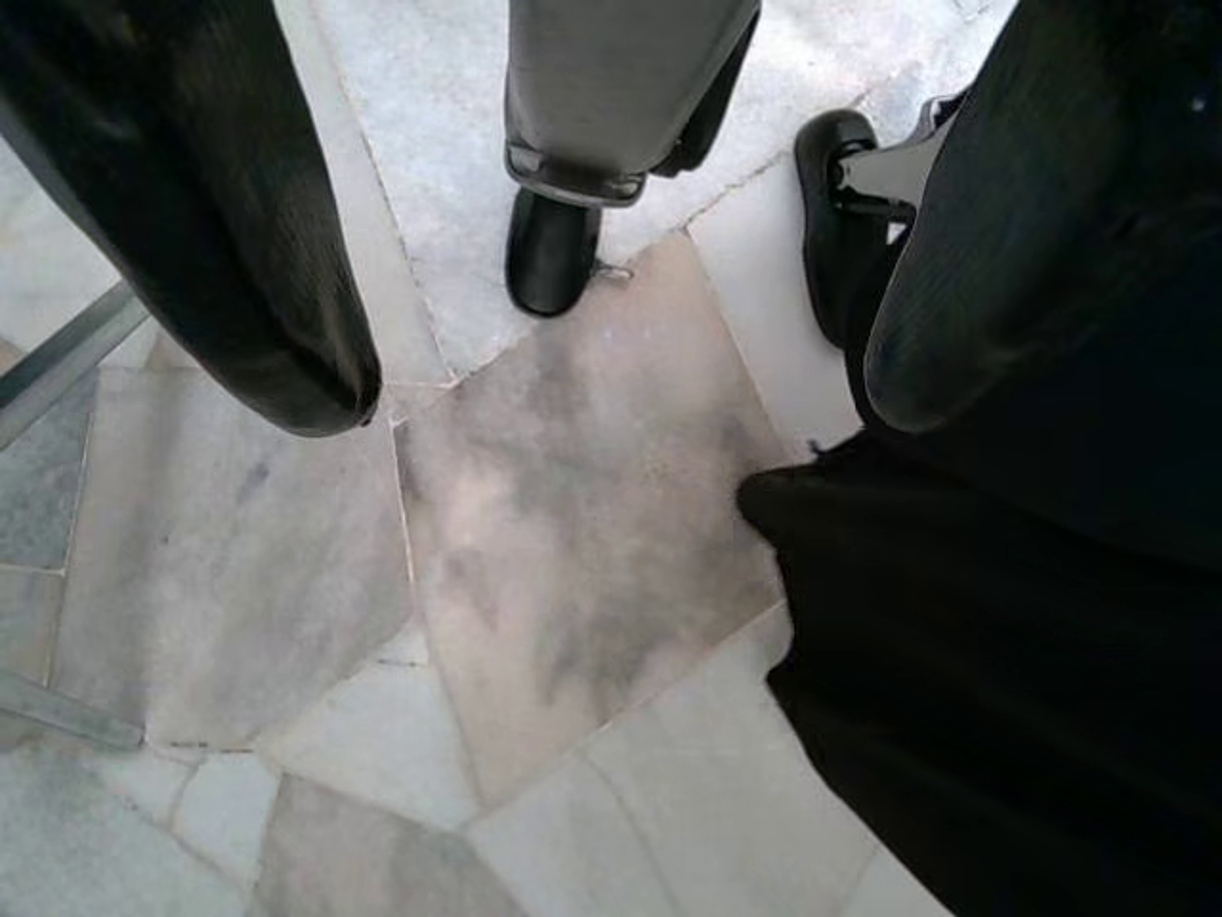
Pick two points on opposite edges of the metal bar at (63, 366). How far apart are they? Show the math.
Actual span ~ 3.0 cm
Endpoints: (43, 343), (75, 379)
Span in the image = sqrt((75 - 43)**2 + (379 - 343)**2) = 48 px
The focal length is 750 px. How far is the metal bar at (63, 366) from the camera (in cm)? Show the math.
Distance from the camera = focal length * actual span / span in the image = 750 * 3.0 / 48 = 46.9 cm
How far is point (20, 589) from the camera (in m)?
0.611
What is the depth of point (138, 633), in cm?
62.1
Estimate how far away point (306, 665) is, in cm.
63.4
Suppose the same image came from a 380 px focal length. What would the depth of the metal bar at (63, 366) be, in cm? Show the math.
Distance from the camera = focal length * actual span / span in the image = 380 * 3.0 / 48 = 23.8 cm
